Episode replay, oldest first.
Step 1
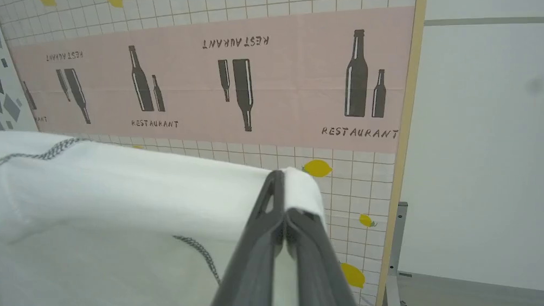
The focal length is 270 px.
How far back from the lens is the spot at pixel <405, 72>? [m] 0.559
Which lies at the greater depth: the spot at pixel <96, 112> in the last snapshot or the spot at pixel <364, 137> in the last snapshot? spot at pixel <96, 112> in the last snapshot
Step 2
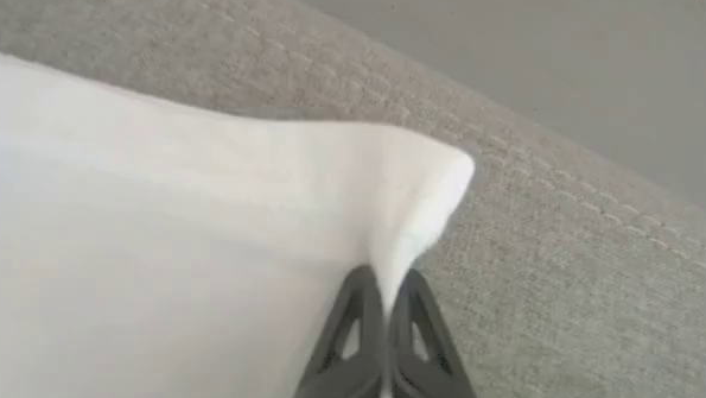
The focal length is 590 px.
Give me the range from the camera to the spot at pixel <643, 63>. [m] 0.523
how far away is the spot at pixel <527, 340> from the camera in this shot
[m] 0.119
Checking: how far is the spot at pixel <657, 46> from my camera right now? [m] 0.525
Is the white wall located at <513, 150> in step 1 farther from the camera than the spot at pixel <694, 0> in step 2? yes
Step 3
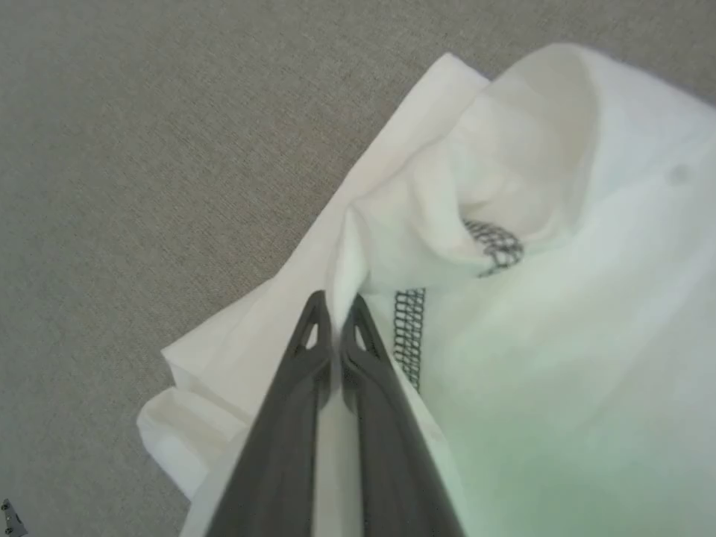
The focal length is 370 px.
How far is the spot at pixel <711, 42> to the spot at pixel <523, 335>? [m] 0.150
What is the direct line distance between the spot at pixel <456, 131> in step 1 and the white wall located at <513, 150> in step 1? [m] 0.156
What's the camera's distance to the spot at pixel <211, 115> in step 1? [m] 0.751
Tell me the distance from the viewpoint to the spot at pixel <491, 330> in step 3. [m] 0.143
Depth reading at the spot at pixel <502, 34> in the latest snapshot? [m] 0.174
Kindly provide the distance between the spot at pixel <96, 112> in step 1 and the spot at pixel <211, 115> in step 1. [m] 0.441
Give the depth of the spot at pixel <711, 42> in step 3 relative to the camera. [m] 0.160
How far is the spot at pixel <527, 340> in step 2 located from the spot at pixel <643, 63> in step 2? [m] 0.486
